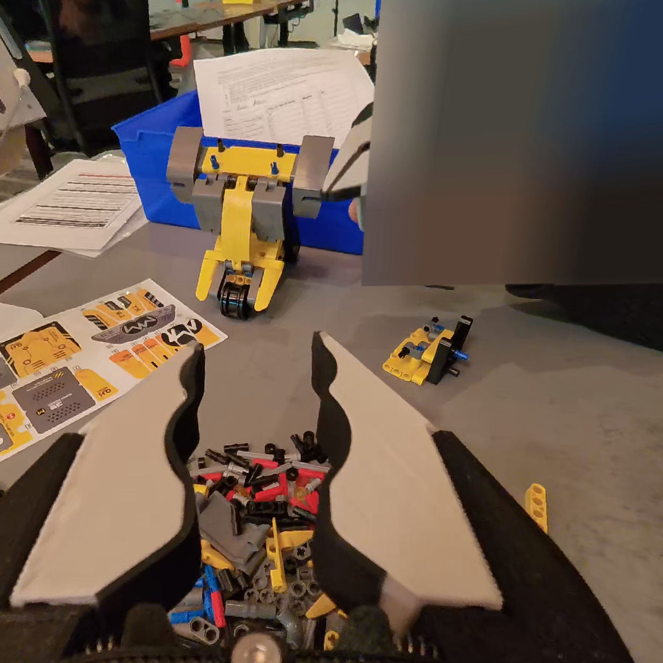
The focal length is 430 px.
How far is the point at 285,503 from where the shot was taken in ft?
0.750

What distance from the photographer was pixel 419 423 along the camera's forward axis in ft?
0.325

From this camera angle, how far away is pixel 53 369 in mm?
299

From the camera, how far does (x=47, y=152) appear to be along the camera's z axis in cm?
212.4

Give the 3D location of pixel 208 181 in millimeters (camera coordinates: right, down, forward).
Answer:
(-98, -114, 341)

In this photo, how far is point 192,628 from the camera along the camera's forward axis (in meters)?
0.173

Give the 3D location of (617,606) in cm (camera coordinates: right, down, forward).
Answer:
(13.6, 13.4, 21.3)

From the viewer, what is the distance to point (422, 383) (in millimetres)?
322

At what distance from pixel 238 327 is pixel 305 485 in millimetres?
166

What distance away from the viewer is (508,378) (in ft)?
1.115

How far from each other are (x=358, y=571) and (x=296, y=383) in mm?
253

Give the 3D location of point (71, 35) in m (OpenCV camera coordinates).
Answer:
(-0.991, -1.104, 1.636)

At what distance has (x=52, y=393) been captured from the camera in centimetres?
28.1

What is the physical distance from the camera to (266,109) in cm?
58.1
